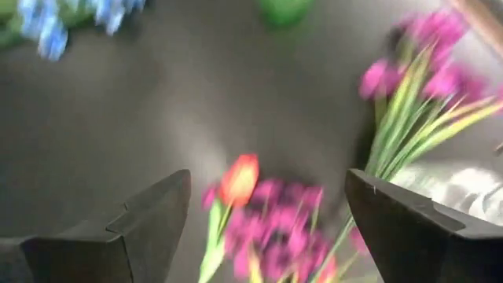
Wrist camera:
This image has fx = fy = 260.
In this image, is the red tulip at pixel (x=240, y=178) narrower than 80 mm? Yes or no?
Yes.
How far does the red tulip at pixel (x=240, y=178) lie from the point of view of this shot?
~0.277 m.
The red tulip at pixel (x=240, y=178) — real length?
~0.060 m.
